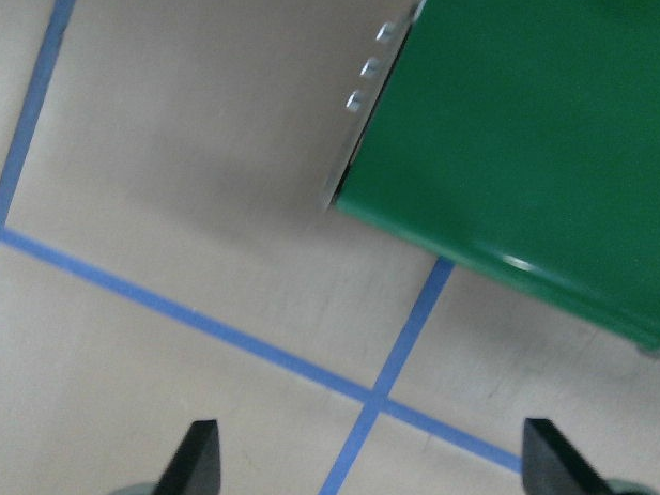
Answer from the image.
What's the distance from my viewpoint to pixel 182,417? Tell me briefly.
11.8in from the camera.
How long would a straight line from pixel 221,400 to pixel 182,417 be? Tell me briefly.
approx 1.1in
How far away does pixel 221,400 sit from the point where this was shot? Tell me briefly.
I'd say 11.7in.
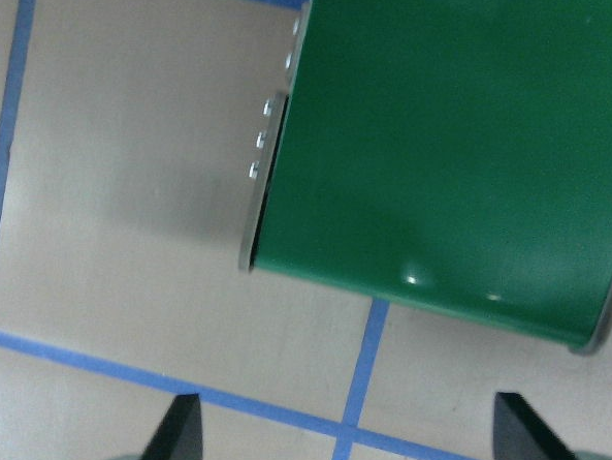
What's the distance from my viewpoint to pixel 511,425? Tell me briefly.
5.2in from the camera.
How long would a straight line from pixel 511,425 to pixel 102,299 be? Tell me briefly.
approx 9.7in
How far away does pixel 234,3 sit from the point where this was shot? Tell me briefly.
I'd say 10.5in.
